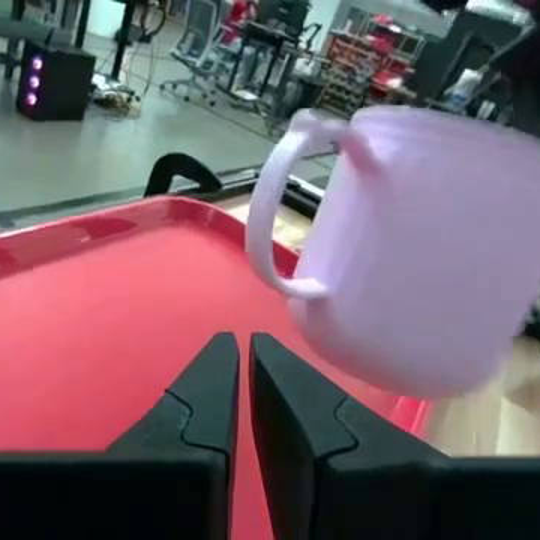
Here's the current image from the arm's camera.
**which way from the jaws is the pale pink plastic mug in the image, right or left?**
Right

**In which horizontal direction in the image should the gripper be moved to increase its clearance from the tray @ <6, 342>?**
Right

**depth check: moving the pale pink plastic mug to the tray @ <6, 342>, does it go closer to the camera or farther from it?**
Farther

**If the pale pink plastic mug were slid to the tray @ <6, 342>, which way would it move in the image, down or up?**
Down

